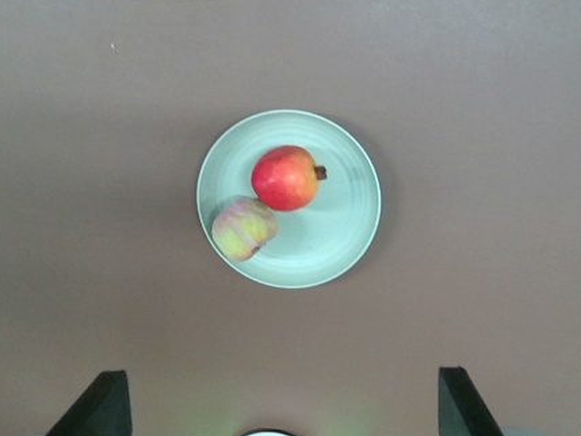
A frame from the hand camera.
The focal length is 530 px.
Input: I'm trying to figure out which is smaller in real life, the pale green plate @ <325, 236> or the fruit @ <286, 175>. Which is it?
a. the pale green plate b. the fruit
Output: b
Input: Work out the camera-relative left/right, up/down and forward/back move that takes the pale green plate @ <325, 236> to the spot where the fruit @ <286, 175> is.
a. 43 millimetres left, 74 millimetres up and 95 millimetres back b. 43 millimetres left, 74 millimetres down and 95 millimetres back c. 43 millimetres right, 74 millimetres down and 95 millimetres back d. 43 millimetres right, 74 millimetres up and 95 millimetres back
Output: a
